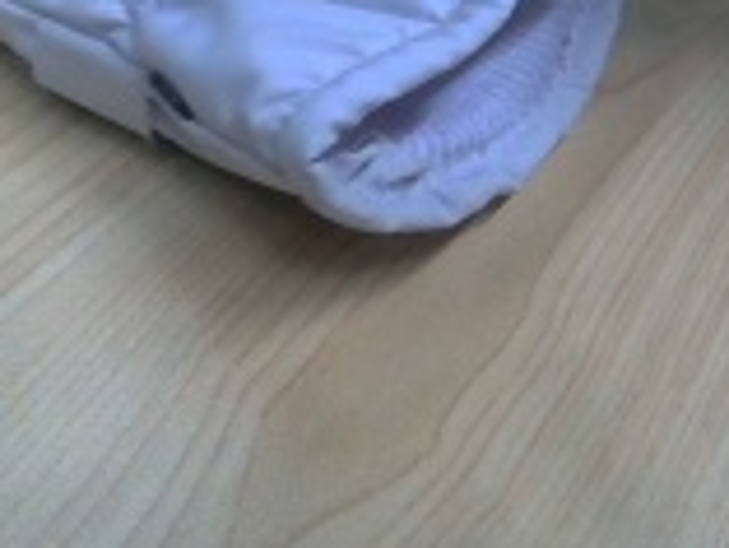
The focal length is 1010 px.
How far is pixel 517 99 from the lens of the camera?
19.1 cm

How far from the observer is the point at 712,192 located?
0.202 m

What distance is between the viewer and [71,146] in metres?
0.183

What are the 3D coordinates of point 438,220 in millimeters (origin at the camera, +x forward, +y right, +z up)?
(172, 12, 9)

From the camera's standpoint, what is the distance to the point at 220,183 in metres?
0.182

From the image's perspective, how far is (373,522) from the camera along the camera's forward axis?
0.142 meters

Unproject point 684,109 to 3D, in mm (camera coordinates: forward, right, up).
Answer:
(219, 66, 35)

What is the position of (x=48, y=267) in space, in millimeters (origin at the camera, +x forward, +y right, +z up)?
(162, -52, 1)

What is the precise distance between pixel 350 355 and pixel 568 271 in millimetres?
44

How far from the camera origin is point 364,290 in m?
0.171

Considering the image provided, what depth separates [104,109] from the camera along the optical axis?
0.598 feet

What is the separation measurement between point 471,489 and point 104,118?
0.321 ft

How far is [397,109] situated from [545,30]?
4.2cm

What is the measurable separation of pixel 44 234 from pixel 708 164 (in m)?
0.128

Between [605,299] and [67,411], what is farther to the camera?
[605,299]

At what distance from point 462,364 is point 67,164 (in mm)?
78

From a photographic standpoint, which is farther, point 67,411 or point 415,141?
point 415,141

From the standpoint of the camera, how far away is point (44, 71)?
18.4 cm

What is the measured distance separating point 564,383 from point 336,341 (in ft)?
0.116

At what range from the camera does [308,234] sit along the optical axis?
17.7 cm
